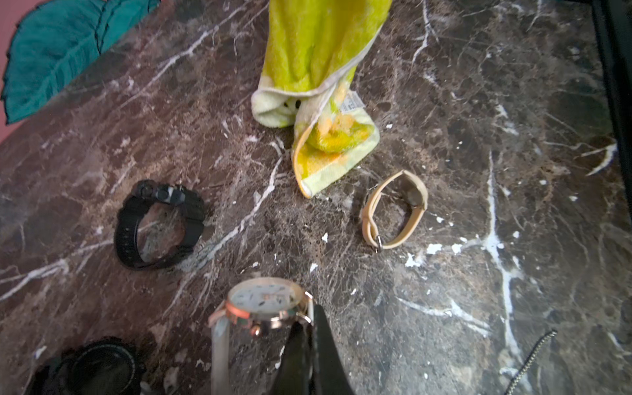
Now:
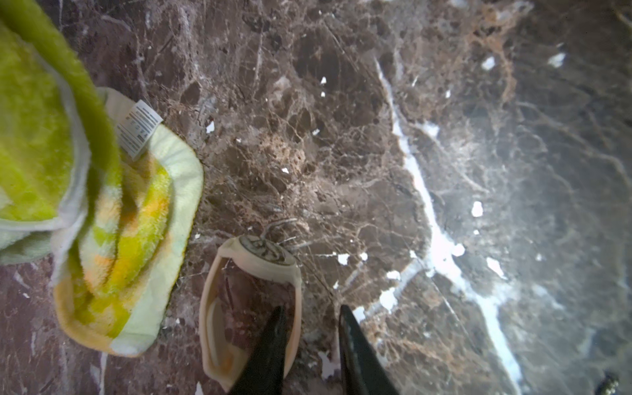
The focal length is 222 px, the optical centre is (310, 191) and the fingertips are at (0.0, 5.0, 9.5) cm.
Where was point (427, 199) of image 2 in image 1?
[493, 217]
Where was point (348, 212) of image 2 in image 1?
[450, 201]
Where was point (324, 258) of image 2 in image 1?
[429, 214]
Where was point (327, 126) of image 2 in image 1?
[454, 161]
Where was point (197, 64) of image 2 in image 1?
[394, 96]
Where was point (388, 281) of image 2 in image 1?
[460, 241]
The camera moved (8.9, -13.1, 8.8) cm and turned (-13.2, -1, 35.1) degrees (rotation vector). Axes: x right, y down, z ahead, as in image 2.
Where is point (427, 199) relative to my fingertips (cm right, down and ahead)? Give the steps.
In image 1: (493, 217)
Lens distortion: small
Without the rotation = (493, 217) rotated by (13.2, 1, -35.1) degrees = (475, 49)
Shift in y = 49 - 199 = -150 px
Pixels from centre = 49 - 191 = -142 px
Depth = (focal length × move down - pixels from centre × move ahead) / shift = (222 × (-13.1) - (-142) × 8.8) / (-150) = (-2908.2 - (-1249.6)) / (-150) = -1658.6 / (-150) = 11.1 cm
Right of the camera = (x - centre x) × depth / focal length = (427 - 310) × 11.1 / 222 = 5.9 cm
Down from the camera = (y - centre y) × depth / focal length = (199 - 191) × 11.1 / 222 = 0.4 cm
From the fingertips = (right, down, depth) - fingertips = (5.9, 0.4, 11.1) - (0.0, 5.0, 9.5) = (5.9, -4.6, 1.6) cm
Between the fingers? no
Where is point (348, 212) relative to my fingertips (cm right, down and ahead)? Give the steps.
In image 1: (450, 201)
Lens distortion: small
Without the rotation = (450, 201) rotated by (13.2, 1, -35.1) degrees = (427, 62)
Shift in y = 62 - 212 = -150 px
Pixels from centre = 62 - 191 = -129 px
Depth = (focal length × move down - pixels from centre × move ahead) / shift = (222 × (-13.1) - (-129) × 8.8) / (-150) = (-2908.2 - (-1135.2)) / (-150) = -1773 / (-150) = 11.8 cm
Right of the camera = (x - centre x) × depth / focal length = (348 - 310) × 11.8 / 222 = 2.0 cm
Down from the camera = (y - centre y) × depth / focal length = (212 - 191) × 11.8 / 222 = 1.1 cm
From the fingertips = (right, down, depth) - fingertips = (2.0, 1.1, 11.8) - (0.0, 5.0, 9.5) = (2.0, -3.9, 2.3) cm
Between the fingers? no
